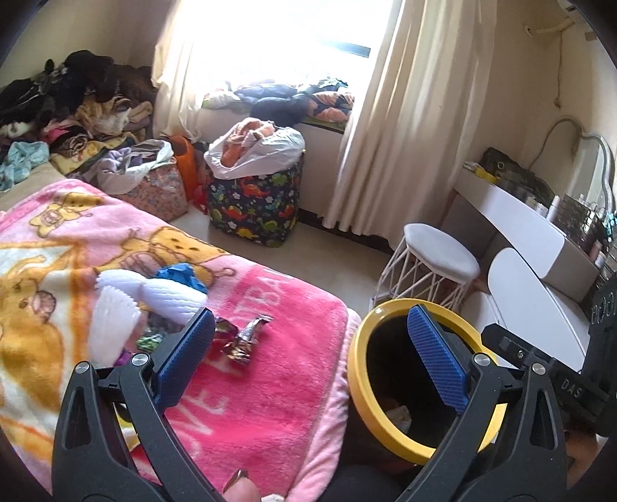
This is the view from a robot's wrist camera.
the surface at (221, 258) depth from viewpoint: 14.3 in
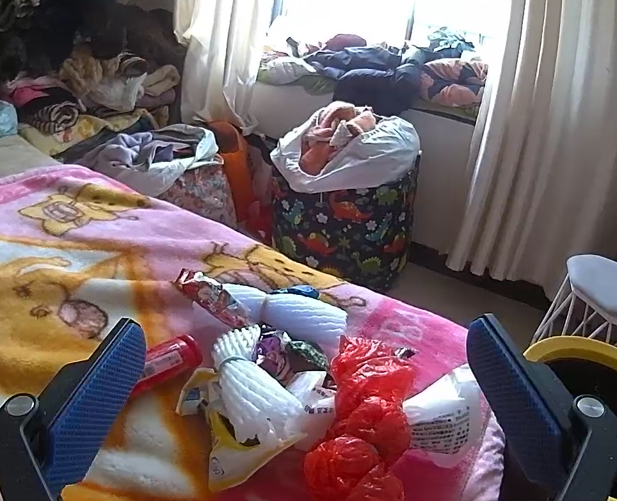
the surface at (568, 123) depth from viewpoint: 44.1 in
